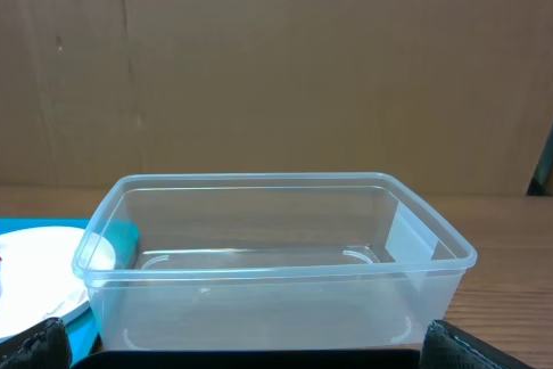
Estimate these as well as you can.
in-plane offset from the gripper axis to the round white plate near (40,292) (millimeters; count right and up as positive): [-213, -171]
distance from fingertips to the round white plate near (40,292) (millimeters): 360
